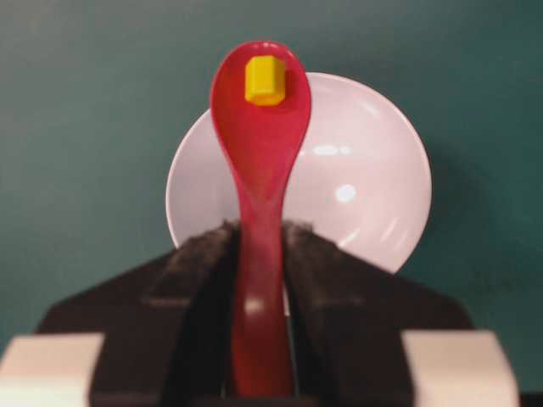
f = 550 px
How far from the camera would you say the point at column 150, row 131 is?

around 16.7 in

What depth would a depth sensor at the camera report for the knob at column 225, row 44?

not in this picture

Find a bowl and give the pixel.

column 365, row 178

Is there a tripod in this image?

no

Which one's further back, the point at column 92, row 170 or the point at column 510, row 353?

the point at column 92, row 170

